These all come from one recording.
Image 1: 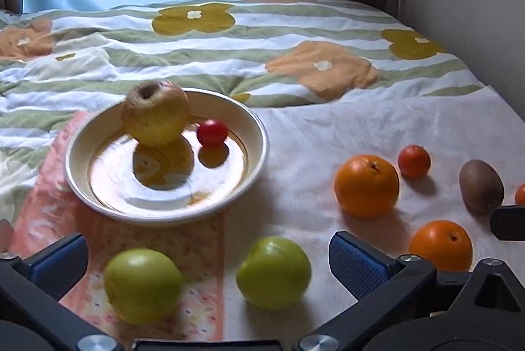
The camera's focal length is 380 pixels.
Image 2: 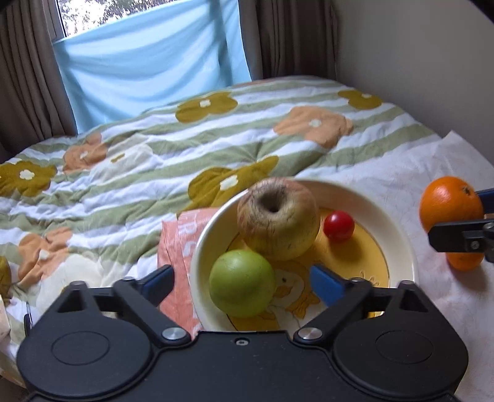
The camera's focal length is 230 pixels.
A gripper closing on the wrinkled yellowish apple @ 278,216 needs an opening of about 0.070 metres.
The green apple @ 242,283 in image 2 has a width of 0.047 metres.
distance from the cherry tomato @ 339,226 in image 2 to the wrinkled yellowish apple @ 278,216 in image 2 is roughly 0.071 metres
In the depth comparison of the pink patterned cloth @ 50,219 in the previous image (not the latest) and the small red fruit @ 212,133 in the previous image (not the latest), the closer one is the pink patterned cloth.
